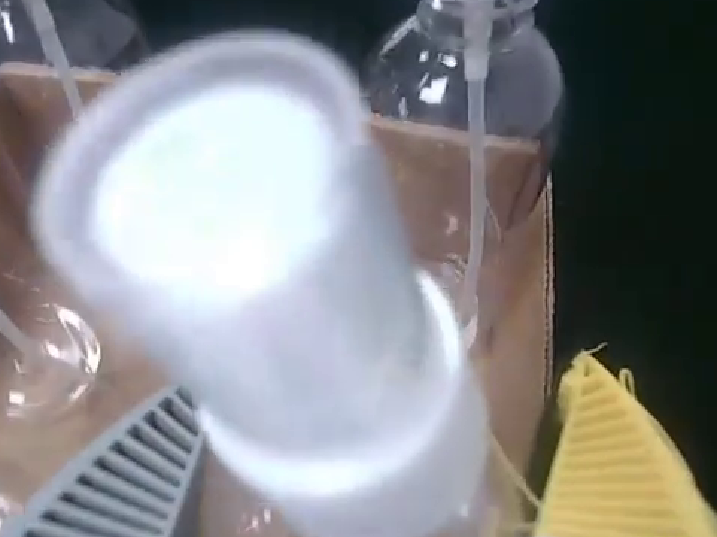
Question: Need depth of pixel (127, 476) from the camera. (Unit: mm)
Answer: I'd estimate 89 mm.

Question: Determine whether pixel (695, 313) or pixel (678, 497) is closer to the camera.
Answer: Looks like pixel (678, 497).

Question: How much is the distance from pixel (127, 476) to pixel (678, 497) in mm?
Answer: 73 mm or so.

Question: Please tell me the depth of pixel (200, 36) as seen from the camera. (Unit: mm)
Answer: Maybe 308 mm.

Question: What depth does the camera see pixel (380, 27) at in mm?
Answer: Maybe 311 mm.

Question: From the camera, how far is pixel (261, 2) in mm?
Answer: 322 mm from the camera.

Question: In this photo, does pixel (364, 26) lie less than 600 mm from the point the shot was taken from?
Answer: Yes

